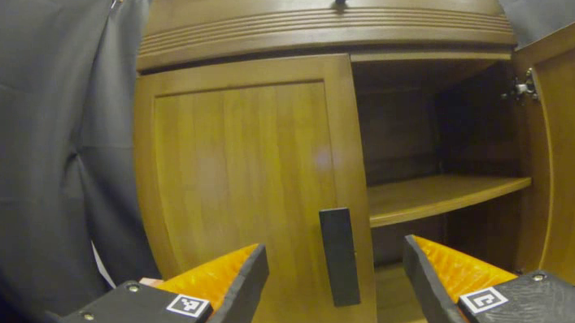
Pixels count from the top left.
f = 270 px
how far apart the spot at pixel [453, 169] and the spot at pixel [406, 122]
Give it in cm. 20.1
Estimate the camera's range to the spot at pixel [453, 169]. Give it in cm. 58.4
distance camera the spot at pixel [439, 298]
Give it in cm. 7.9
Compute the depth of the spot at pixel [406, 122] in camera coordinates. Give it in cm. 66.5
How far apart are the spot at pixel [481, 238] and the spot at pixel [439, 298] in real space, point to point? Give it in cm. 57.3
